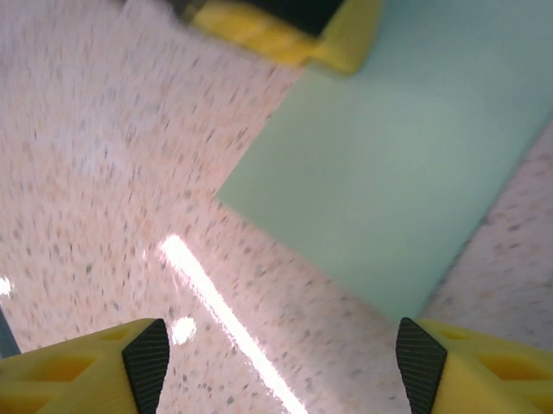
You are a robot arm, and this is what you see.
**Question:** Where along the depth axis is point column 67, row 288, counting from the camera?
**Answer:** ~19.2 cm

